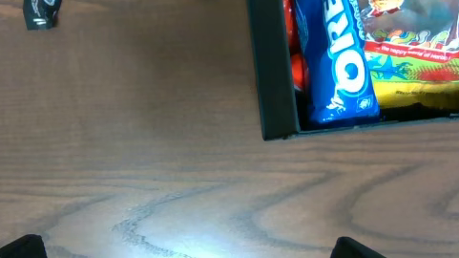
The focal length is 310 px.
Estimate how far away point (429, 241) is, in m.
0.300
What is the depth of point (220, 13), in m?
0.303
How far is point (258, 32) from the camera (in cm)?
28.3
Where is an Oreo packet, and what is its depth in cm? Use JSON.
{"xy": [330, 25], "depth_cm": 21.3}
